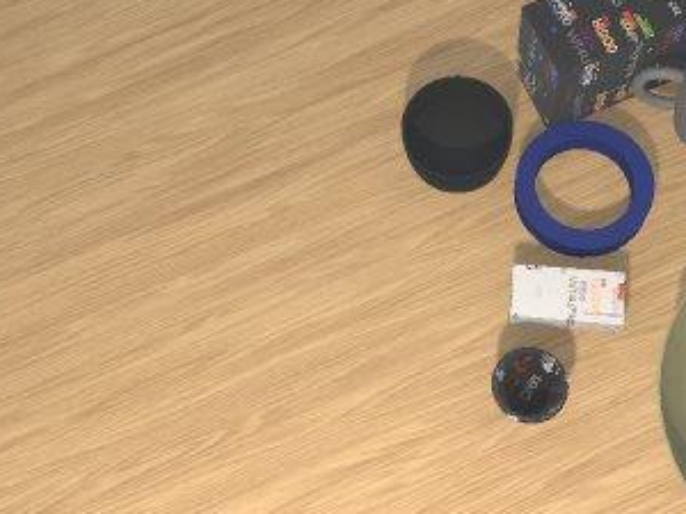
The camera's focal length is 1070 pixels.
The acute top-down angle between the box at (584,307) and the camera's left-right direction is 6 deg.
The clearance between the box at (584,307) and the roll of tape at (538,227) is 0.017 metres.
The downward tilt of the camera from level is 73 deg.
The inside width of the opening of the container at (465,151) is 0.085 metres.
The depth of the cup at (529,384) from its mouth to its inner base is 0.039 metres.
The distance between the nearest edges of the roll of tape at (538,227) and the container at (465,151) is 0.010 metres.
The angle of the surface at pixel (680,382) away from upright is 42 deg.
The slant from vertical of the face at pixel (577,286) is 90 deg.
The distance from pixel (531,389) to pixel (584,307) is 0.073 metres.
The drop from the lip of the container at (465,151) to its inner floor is 0.035 metres.
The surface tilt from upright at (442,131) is 90 deg.
